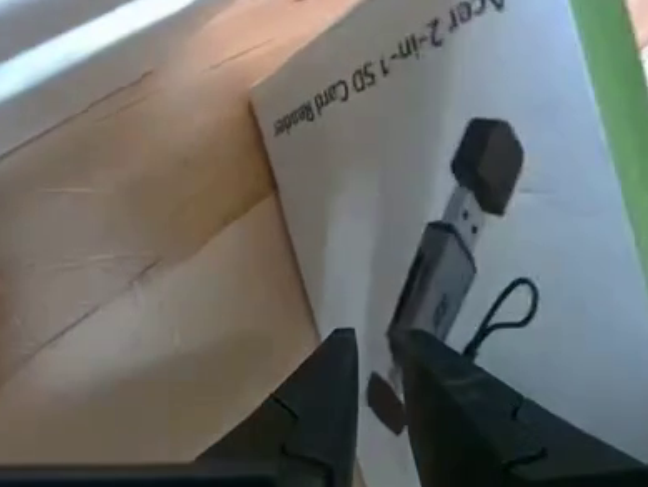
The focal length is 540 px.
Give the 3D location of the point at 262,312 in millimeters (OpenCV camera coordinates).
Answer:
(-15, 17, 134)

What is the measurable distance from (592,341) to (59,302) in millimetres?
98

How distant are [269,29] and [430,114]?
0.070 m

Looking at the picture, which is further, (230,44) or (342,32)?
(230,44)

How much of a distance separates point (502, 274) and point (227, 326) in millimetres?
66

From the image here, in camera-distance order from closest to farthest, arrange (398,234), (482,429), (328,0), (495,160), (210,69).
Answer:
1. (482,429)
2. (495,160)
3. (398,234)
4. (210,69)
5. (328,0)

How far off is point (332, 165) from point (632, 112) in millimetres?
61

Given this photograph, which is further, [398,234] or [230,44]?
[230,44]

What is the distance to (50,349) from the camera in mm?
106

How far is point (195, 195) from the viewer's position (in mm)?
128

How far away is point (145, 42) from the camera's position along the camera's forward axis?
4.45 inches

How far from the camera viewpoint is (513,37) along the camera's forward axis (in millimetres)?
80

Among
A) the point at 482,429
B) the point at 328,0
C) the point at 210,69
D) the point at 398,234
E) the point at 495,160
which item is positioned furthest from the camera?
the point at 328,0

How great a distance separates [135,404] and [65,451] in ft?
0.051

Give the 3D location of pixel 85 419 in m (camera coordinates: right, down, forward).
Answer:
(-0.048, 0.036, 0.108)

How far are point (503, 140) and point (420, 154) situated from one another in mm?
17

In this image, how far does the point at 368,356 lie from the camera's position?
0.124 metres

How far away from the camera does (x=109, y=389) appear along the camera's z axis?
11.2 cm

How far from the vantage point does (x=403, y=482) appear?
125 mm

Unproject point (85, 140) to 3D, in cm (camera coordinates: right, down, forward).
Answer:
(-5.0, -2.2, 11.5)

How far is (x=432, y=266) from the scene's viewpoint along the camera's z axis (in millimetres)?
104

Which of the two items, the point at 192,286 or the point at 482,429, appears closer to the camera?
the point at 482,429

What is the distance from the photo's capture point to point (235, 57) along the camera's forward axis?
0.456ft
